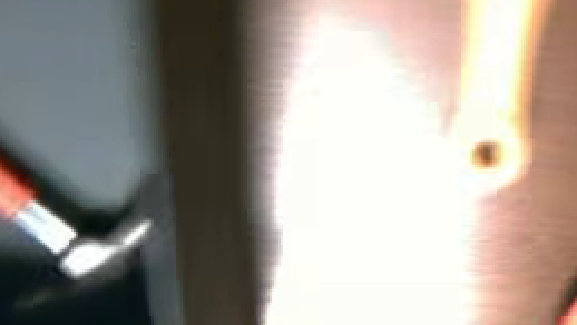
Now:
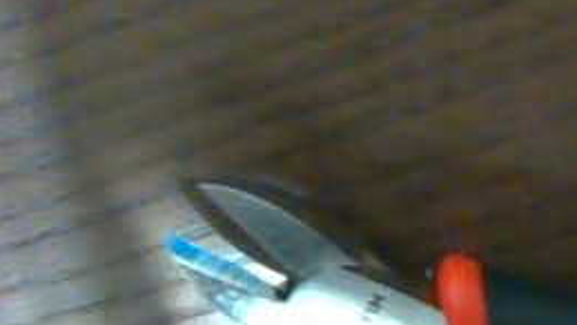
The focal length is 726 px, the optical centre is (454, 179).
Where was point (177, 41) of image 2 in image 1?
out of view
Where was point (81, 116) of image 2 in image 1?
out of view
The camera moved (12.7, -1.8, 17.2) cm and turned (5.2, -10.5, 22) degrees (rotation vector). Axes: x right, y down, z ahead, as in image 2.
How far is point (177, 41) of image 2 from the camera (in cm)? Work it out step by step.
In image 1: out of view, so can't triangulate
Depth ≈ 7.5 cm
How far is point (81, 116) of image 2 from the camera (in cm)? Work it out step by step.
In image 1: out of view, so can't triangulate
Depth ≈ 7.8 cm
